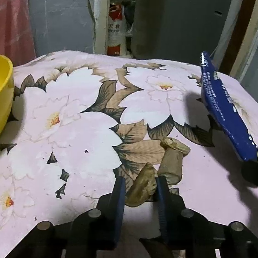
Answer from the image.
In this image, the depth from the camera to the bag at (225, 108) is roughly 12.1 cm.
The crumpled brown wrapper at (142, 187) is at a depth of 11.6 cm.
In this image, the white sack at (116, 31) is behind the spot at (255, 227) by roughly 117.1 cm.
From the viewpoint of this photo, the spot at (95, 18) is 45.9 cm away.
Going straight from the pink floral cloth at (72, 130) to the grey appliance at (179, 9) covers 98.4 cm.
